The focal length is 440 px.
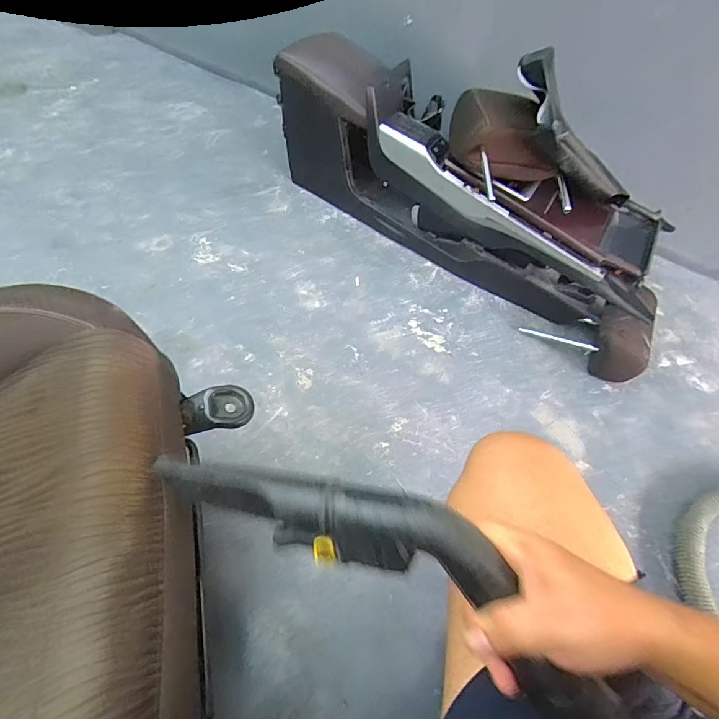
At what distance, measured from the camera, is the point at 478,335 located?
1.01m

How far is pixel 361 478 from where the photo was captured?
2.596ft

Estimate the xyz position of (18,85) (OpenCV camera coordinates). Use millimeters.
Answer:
(-1162, -934, 1512)

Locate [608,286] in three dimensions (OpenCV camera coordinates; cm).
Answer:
(51.4, -15.0, 91.4)

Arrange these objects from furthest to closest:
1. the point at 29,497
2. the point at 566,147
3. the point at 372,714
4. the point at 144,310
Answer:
the point at 144,310 > the point at 566,147 > the point at 372,714 > the point at 29,497

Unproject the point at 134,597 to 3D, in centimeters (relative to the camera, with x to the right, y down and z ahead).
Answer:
(-15.5, 16.4, 30.5)

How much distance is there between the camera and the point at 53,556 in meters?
0.31

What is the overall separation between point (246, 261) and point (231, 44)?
3.439 feet

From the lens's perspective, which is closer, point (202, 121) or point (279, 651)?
point (279, 651)

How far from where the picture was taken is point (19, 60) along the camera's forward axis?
1.62 metres

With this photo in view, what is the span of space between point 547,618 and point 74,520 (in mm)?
330

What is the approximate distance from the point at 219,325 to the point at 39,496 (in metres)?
0.65

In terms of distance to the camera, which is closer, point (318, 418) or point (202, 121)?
point (318, 418)

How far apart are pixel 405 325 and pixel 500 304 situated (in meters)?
0.25

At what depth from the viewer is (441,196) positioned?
1026 millimetres

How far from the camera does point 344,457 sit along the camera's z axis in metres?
0.81

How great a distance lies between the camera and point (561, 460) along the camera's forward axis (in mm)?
485

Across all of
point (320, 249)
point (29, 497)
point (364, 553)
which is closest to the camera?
point (364, 553)

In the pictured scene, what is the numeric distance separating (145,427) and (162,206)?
39.30 inches

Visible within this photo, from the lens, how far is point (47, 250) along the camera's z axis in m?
1.05

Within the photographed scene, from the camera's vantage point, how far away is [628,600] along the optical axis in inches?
10.99

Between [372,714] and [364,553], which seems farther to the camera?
[372,714]

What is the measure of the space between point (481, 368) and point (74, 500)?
2.613 feet
